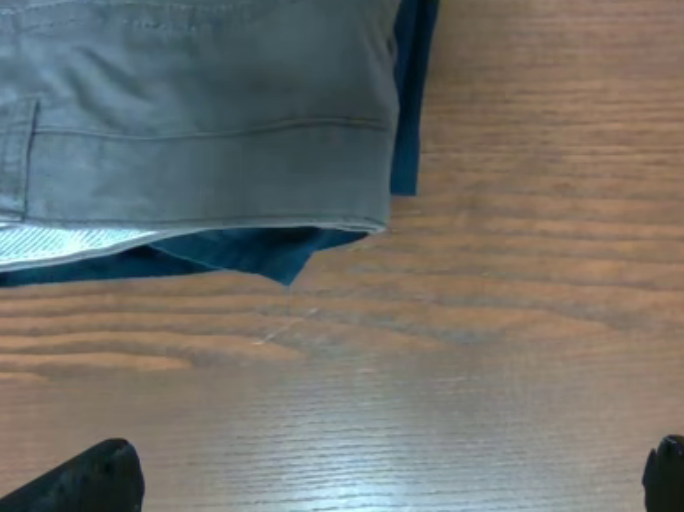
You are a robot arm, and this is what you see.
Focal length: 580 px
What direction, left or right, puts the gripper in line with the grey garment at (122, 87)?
Left, no doubt.

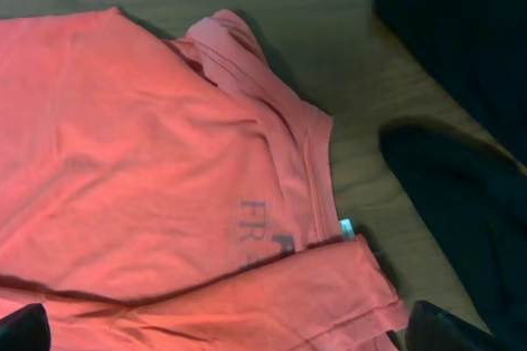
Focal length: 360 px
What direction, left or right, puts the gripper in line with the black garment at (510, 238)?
Right, no doubt.

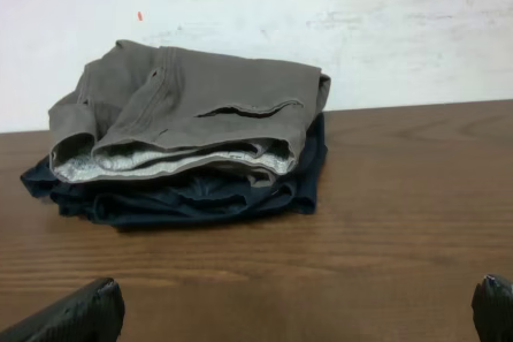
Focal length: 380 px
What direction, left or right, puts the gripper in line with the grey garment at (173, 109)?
Left, no doubt.

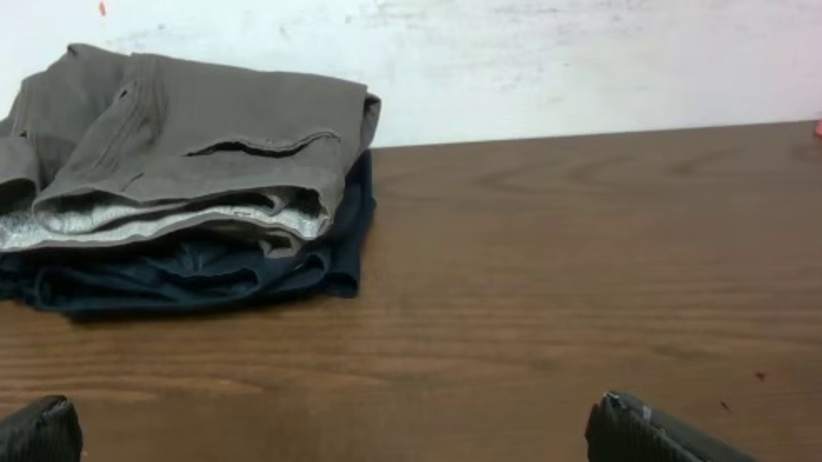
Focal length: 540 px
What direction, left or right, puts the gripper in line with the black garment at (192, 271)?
Left, no doubt.

